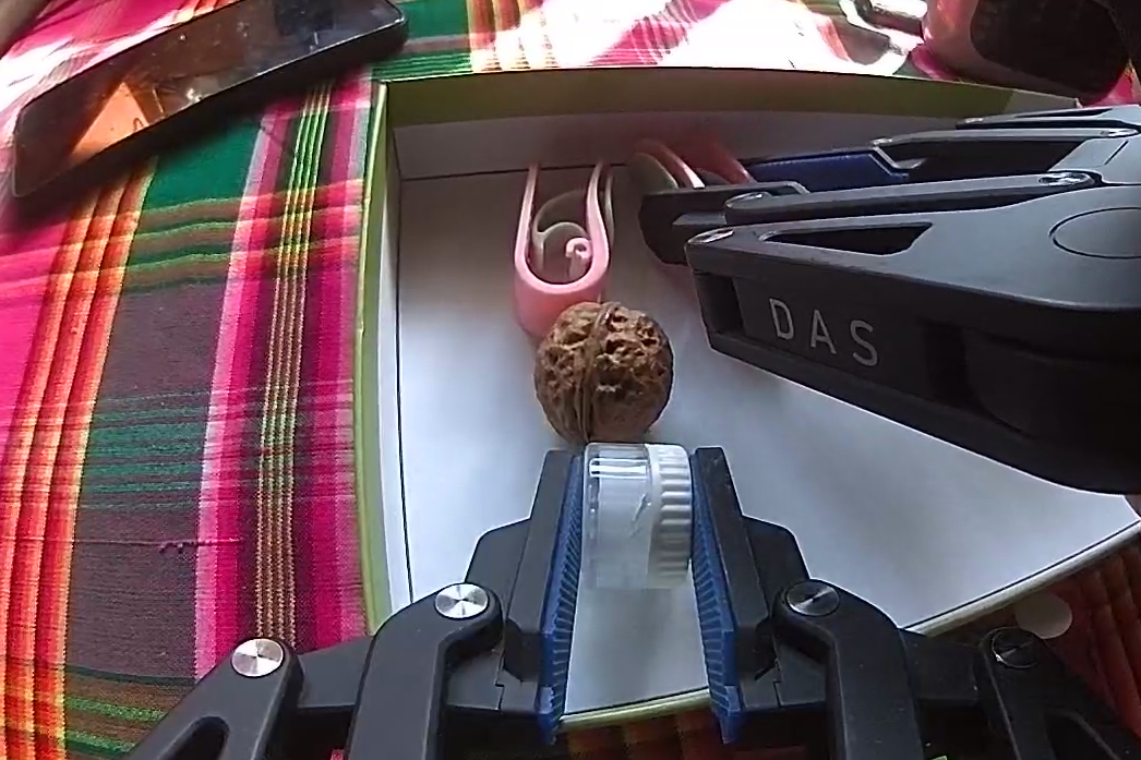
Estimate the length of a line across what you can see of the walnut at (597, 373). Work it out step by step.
Real size ~ 2.7 cm
Endpoints: (535, 373), (672, 373)
Size in pixels = 672 - 535 = 137 px
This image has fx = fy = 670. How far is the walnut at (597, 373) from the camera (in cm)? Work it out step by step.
Depth = focal length * real size / size in pixels = 670 * 2.7 / 137 = 13.2 cm
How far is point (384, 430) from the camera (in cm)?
12.2
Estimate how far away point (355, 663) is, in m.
0.069
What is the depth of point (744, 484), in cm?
14.1
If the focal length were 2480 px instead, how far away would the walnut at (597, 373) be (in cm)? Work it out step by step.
Depth = focal length * real size / size in pixels = 2480 * 2.7 / 137 = 48.9 cm
